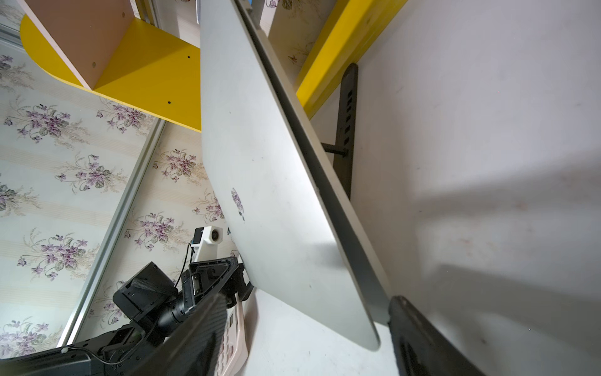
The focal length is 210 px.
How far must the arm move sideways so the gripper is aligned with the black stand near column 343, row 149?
0.039m to the right
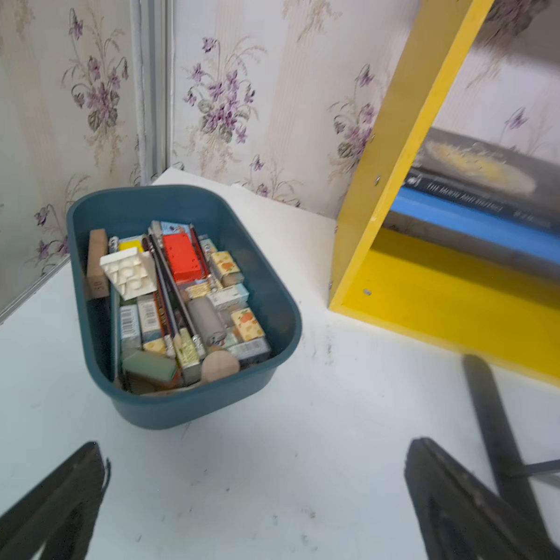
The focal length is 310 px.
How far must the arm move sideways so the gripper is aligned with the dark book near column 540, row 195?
0.262m to the right
